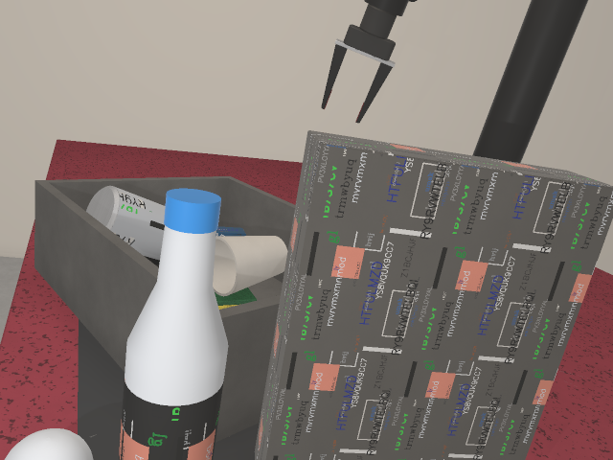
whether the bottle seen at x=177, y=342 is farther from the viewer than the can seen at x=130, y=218 No
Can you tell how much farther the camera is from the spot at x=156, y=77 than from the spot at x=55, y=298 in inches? Around 81.1 inches
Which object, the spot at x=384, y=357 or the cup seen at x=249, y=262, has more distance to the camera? The cup seen at x=249, y=262
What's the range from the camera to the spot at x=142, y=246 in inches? Around 26.0 inches
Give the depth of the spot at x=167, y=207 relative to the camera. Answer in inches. Around 10.8 inches
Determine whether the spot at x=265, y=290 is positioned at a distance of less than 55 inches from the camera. Yes
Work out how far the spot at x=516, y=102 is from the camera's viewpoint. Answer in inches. Around 28.8 inches
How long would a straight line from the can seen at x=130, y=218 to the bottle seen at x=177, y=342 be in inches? Around 15.3 inches
